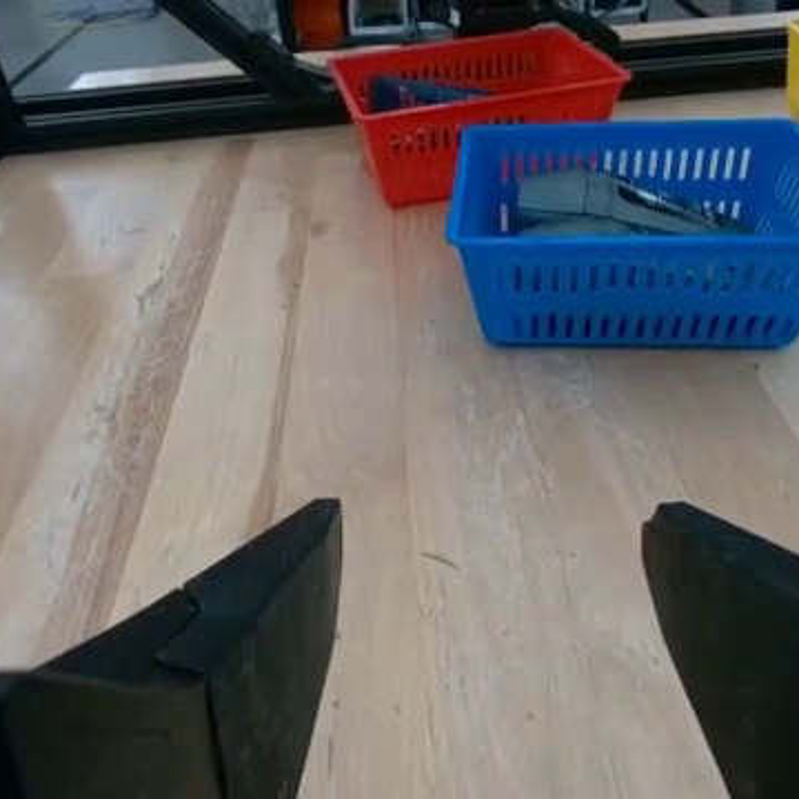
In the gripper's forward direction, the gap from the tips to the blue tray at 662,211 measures 22.5 cm.
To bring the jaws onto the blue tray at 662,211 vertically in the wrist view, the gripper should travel 2.4 cm up.
